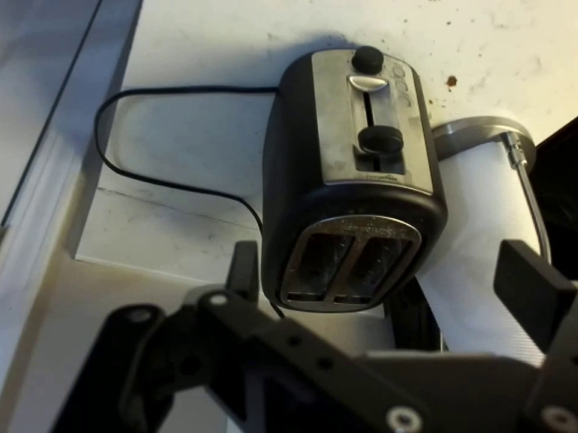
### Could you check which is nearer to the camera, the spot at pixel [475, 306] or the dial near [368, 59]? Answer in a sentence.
The dial near [368, 59] is nearer.

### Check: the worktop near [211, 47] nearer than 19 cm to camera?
no

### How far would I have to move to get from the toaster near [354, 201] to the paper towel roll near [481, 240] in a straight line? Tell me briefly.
About 20.5 cm.

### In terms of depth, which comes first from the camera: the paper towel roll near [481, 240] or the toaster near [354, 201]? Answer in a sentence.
It looks like the toaster is nearer.

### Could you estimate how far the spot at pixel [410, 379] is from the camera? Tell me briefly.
7.6 cm, roughly.

